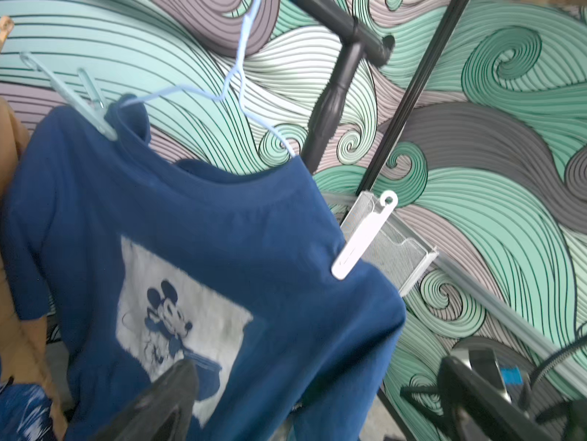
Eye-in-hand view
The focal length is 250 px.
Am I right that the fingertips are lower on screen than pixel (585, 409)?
no
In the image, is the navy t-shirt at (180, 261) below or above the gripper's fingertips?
above
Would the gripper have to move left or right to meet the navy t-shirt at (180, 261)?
left
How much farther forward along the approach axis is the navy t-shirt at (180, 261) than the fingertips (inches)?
6.0 inches
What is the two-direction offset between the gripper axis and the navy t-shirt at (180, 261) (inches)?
left: 5.6 inches / down: 2.3 inches
